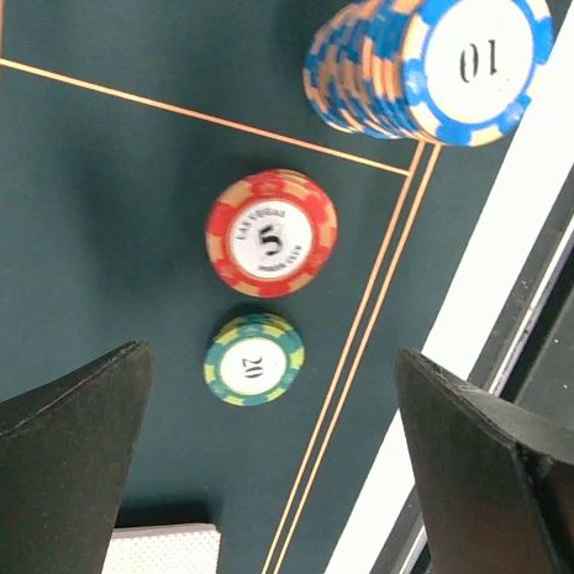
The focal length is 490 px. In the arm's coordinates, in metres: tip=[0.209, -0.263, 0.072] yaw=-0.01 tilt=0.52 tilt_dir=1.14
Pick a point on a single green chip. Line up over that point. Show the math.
Single green chip: pixel (253, 359)
Where the gripper would land: (245, 287)
Offset right in the image ~ 0.000 m
Offset up in the image ~ -0.027 m
Image right, in the arm's axes = (cos(yaw), sin(yaw)) = (cos(-0.01), sin(-0.01)) = (1.000, -0.010)
Image up, in the arm's axes = (-sin(yaw), cos(yaw)) = (0.010, 1.000)
Move = offset right * image right + offset up * image up = 0.000 * (1.000, -0.010) + (-0.027) * (0.010, 1.000) = (0.000, -0.027) m
Target = tip + move = (0.209, -0.263) + (0.000, -0.027) = (0.209, -0.290) m
Distance to move = sqrt(0.000**2 + (-0.027)**2) = 0.027 m
Lined up before the move (within 0.02 m)? 0.027 >= 0.02, so no
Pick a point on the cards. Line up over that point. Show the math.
Cards: pixel (161, 562)
Where the gripper would land: (245, 287)
Offset right in the image ~ -0.048 m
Offset up in the image ~ -0.131 m
Image right, in the arm's axes = (cos(yaw), sin(yaw)) = (cos(-0.01), sin(-0.01)) = (1.000, -0.010)
Image up, in the arm's axes = (-sin(yaw), cos(yaw)) = (0.010, 1.000)
Move = offset right * image right + offset up * image up = -0.048 * (1.000, -0.010) + (-0.131) * (0.010, 1.000) = (-0.049, -0.131) m
Target = tip + move = (0.209, -0.263) + (-0.049, -0.131) = (0.160, -0.394) m
Distance to move = sqrt((-0.049)**2 + (-0.131)**2) = 0.140 m
Lined up before the move (within 0.02 m)? 0.140 >= 0.02, so no
